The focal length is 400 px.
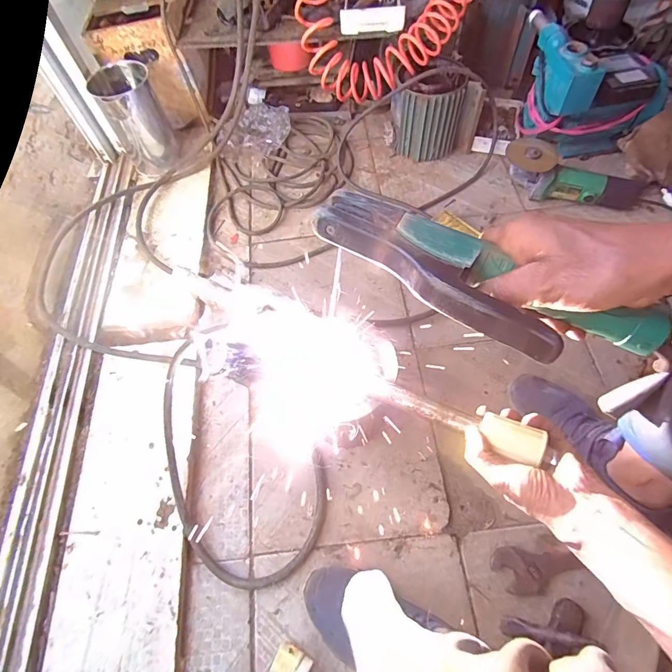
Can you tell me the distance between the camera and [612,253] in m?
0.24

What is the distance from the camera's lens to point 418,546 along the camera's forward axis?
1.894ft

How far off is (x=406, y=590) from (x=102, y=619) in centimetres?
41.1

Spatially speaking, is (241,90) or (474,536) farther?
(241,90)

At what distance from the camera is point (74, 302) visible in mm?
780

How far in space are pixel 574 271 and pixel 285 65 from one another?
942 mm

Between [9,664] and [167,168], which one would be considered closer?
[9,664]

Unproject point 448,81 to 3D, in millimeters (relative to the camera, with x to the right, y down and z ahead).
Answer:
(226, -513, 815)

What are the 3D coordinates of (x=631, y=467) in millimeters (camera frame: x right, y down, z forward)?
(365, 163, 499)

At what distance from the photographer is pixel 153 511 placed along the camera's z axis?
2.008 feet

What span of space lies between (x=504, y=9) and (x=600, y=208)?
0.50 meters

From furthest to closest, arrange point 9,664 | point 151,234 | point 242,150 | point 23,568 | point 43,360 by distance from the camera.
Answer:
point 242,150, point 151,234, point 43,360, point 23,568, point 9,664

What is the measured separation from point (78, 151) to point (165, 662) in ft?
3.57

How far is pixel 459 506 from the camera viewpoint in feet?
1.98

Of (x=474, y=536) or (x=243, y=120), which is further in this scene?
(x=243, y=120)

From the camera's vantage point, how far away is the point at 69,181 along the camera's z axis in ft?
3.13

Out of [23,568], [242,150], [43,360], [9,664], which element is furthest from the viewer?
[242,150]

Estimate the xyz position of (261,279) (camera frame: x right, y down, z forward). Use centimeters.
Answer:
(-14.9, -11.2, 80.8)

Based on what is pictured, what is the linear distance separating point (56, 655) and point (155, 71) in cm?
109.7

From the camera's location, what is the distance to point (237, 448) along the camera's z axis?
0.66m

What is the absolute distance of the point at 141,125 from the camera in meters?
0.88

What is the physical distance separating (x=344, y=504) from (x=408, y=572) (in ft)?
0.41

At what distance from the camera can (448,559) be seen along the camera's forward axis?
56.5cm
